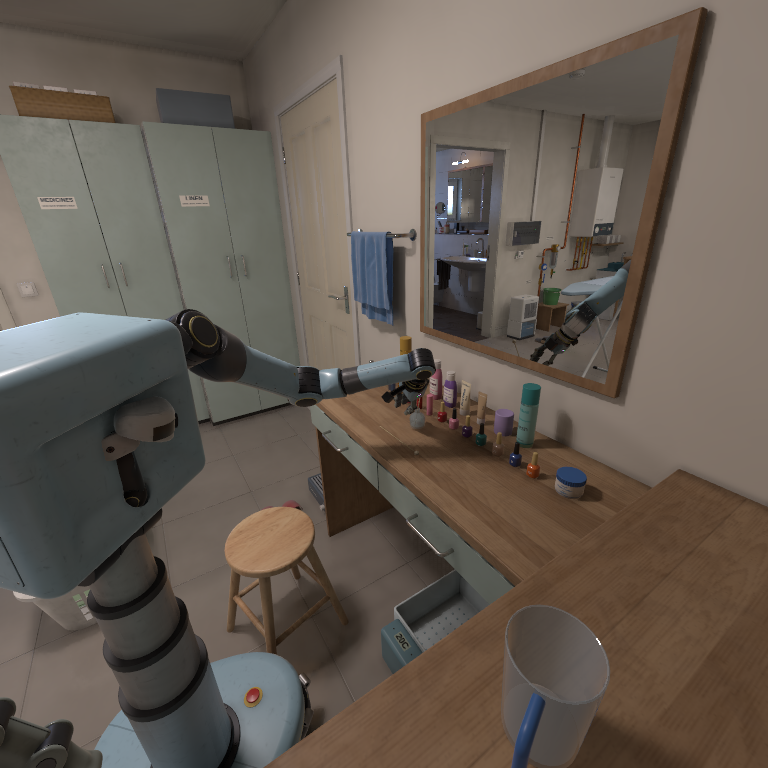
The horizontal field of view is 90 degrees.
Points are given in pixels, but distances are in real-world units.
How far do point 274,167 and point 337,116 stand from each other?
0.938 meters

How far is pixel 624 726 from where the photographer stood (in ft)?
1.466

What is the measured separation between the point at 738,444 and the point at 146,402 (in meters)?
1.105

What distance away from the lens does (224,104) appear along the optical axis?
233.0 cm

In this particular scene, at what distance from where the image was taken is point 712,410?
80.7 centimetres

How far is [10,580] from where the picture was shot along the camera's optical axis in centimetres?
46.6

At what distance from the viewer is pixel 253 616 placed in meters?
1.299

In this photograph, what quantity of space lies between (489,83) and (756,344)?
3.046 ft

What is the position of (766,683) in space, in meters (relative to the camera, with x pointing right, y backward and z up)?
(0.480, -0.482, -0.376)

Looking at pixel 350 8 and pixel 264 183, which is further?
pixel 264 183

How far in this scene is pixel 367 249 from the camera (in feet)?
5.379

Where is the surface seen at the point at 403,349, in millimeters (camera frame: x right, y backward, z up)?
(78, -1546, 139)

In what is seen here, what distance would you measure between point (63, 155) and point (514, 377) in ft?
8.489

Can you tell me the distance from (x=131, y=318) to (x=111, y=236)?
219.3 centimetres

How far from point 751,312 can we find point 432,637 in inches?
52.57

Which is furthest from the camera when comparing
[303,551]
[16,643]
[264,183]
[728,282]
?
[264,183]

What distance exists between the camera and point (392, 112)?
143.7 cm

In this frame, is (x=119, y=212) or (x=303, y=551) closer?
(x=303, y=551)

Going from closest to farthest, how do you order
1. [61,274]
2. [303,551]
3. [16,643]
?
[303,551] < [16,643] < [61,274]

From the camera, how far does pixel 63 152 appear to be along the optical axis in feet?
6.746

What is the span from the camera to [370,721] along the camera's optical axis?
0.459 meters

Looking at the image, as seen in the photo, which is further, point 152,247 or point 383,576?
point 152,247

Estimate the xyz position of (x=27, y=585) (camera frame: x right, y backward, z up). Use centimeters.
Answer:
(-43.1, -46.4, -24.3)
